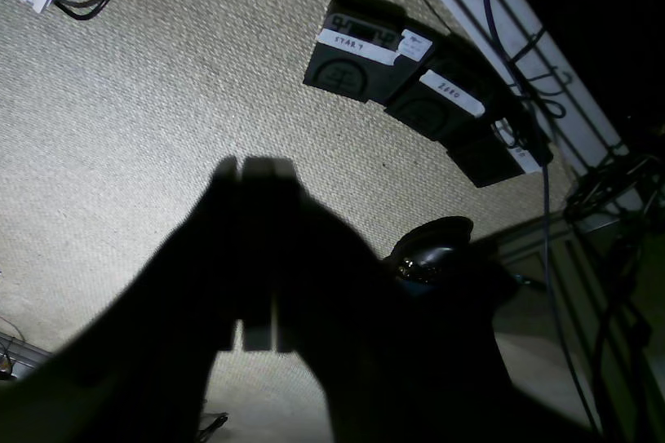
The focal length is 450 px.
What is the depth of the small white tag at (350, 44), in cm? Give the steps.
True size ~ 9.2 cm
Edges: (320, 34), (394, 59)
Size in pixels = sqrt((394 - 320)**2 + (59 - 34)**2) = 78 px
Depth = focal length * true size / size in pixels = 450 * 9.2 / 78 = 53.1 cm
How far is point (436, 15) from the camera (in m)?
0.509
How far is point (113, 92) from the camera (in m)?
0.664
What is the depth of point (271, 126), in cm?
66.7
